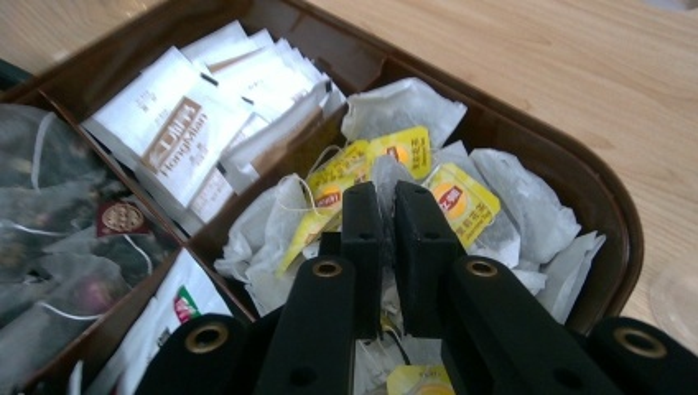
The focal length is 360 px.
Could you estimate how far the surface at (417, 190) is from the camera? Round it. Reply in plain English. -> 4 inches.
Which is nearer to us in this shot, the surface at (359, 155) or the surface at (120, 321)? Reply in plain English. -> That would be the surface at (120, 321).
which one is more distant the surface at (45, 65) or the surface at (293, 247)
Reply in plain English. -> That would be the surface at (45, 65).
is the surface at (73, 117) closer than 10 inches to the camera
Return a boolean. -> True
